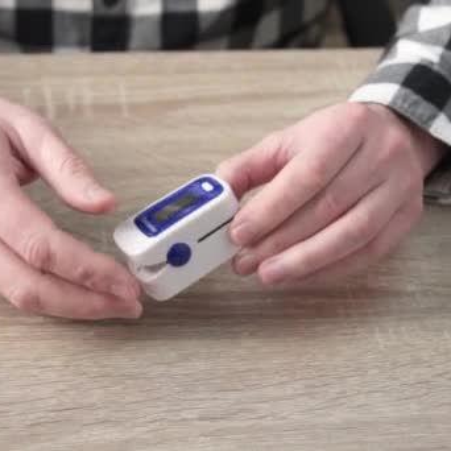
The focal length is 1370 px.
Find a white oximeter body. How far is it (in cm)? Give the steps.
Location: (180, 236)
Opposite edges: (136, 277), (231, 190)
Size in pixels = sqrt((231 - 136)^2 + (277 - 190)^2) = 129 px
Physical size: about 5.6 cm
Distance from the camera = focal length * physical size / size in pixels = 1370 * 5.6 / 129 = 59.5 cm
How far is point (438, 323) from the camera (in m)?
0.616
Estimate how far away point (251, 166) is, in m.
0.625
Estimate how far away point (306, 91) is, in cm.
73.2
